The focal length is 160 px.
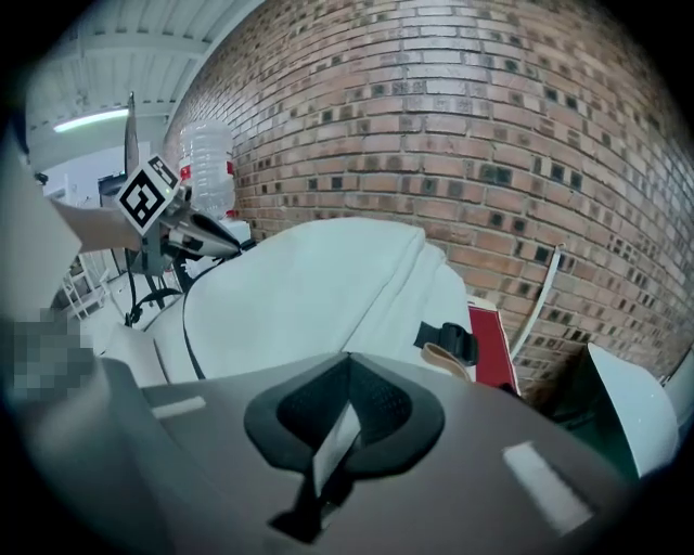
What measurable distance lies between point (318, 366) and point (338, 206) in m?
0.562

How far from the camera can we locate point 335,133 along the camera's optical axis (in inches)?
17.82

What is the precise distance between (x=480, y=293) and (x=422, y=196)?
357 millimetres

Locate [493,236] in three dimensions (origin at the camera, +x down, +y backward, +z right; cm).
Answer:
(-10.4, -37.2, 40.4)

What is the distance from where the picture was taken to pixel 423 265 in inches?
6.26

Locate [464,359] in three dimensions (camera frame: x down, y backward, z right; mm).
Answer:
(77, -119, 101)

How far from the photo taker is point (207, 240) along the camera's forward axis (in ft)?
0.613

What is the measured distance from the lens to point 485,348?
0.725 feet

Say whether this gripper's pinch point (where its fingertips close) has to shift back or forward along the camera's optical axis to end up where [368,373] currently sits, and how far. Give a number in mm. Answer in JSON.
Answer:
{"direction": "back", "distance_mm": 26}

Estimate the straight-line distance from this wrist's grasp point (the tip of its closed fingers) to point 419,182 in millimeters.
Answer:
484

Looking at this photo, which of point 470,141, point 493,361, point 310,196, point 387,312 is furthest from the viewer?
point 310,196

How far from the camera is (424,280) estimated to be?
0.490 feet

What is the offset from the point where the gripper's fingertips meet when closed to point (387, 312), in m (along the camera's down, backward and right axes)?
(-0.021, -0.025, 0.037)

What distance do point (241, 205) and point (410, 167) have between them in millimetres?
934

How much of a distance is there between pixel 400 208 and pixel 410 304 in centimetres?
41.4

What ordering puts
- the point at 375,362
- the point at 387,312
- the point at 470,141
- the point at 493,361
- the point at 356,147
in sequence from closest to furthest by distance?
the point at 375,362 < the point at 387,312 < the point at 493,361 < the point at 470,141 < the point at 356,147

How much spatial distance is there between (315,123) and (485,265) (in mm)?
746

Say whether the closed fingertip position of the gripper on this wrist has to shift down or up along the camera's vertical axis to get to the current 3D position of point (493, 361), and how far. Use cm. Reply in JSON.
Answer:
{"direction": "down", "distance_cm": 9.2}

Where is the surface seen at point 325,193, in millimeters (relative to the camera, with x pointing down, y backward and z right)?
(-295, -564, -94)

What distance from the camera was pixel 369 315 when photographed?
0.129 metres

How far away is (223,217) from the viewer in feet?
2.018

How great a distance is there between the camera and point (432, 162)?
37.5 centimetres

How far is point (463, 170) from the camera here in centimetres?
34.6

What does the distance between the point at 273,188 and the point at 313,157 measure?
264mm

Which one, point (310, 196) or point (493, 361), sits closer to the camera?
point (493, 361)

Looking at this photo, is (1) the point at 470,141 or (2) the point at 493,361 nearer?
(2) the point at 493,361

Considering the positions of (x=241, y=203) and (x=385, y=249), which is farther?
(x=241, y=203)
